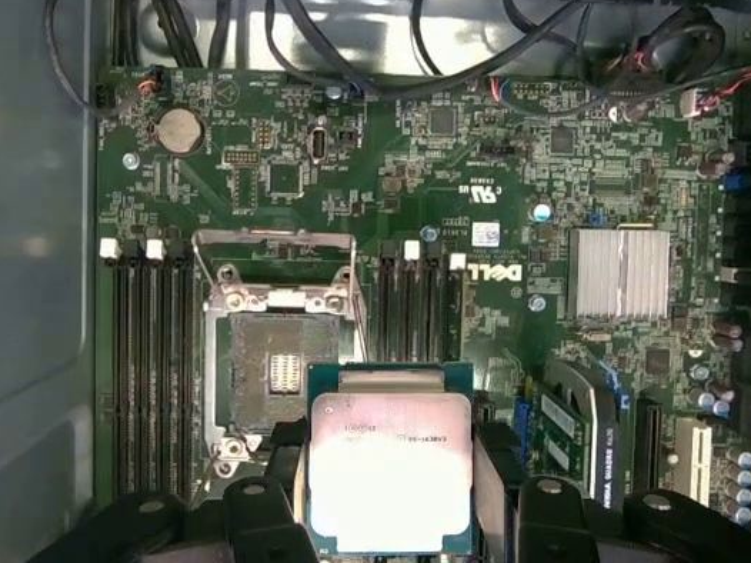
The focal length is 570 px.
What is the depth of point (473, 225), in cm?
27.4
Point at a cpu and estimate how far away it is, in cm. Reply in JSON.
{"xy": [389, 470], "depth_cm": 14.5}
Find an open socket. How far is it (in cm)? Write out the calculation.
Position in the image: (279, 356)
Endpoints: (205, 339), (365, 329)
Size in pixels = √((365 - 205)² + (339 - 329)²) = 160 px
Real size ≈ 7.7 cm
Distance = focal length · real size / size in pixels = 570 · 7.7 / 160 = 27.4 cm
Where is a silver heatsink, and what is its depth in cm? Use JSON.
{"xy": [617, 269], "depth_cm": 26.6}
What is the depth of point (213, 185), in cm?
26.9
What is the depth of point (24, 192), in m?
0.21
